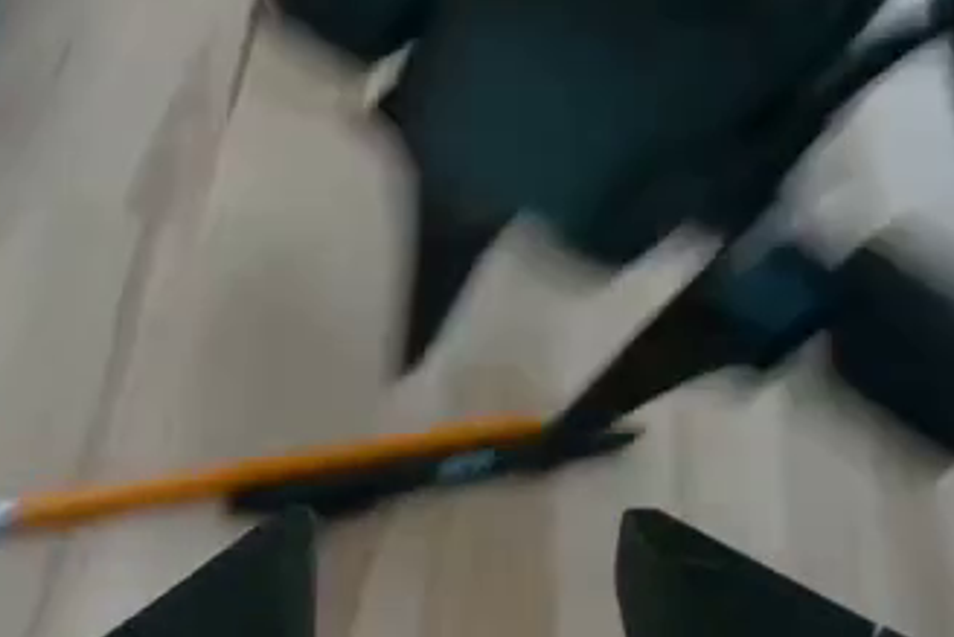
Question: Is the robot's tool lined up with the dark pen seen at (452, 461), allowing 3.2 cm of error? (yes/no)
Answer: No

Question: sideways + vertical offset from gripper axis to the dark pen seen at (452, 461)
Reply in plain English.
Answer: To center the dark pen seen at (452, 461) on the tool axis, the gripper moves 0.9 cm to the right and 6.2 cm down.

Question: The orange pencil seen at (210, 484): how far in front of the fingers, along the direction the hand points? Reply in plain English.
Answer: The along-axis distance from the fingertips to the orange pencil seen at (210, 484) works out to 13.2 cm.

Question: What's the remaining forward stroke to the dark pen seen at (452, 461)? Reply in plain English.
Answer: Along where the gripper points, the separation between its tips and the dark pen seen at (452, 461) is 16.1 cm.

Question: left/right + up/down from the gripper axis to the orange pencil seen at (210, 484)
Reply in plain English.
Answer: The alignment correction needed for the orange pencil seen at (210, 484) in the gripper's frame is 5.8 cm to the left and 5.5 cm down.

